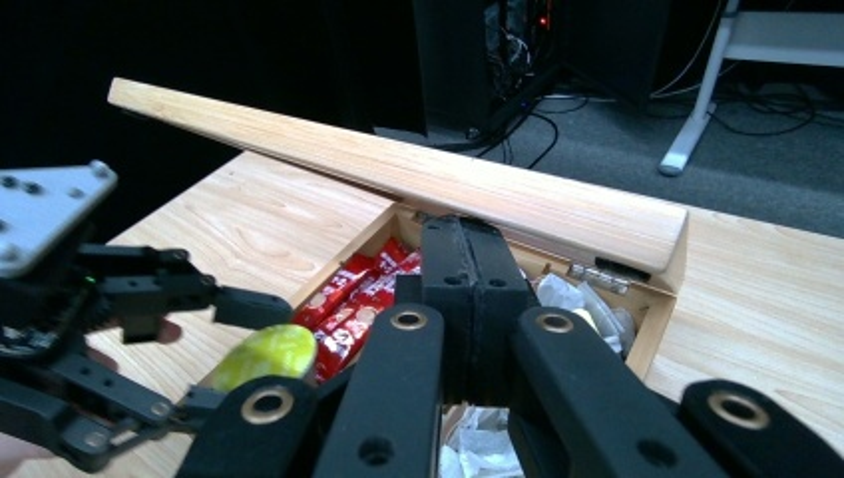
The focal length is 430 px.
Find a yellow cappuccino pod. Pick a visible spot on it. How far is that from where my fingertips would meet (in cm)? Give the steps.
Where the fingertips would meet: at (455, 272), depth ≈ 11.2 cm
Yellow cappuccino pod: at (277, 353), depth ≈ 22.0 cm
Forward = object depth - fingertip depth = 22.0 - 11.2 = 10.8 cm
Right of the fingertips ≈ -8.2 cm
Down from the fingertips ≈ 4.9 cm
Straight-line distance = sqrt(forward^2 + right^2 + down^2) = sqrt(10.8^2 + (-8.2)^2 + 4.9^2) = 14.4 cm
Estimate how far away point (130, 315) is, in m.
0.21
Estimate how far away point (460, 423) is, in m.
0.24
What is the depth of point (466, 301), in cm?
8.1
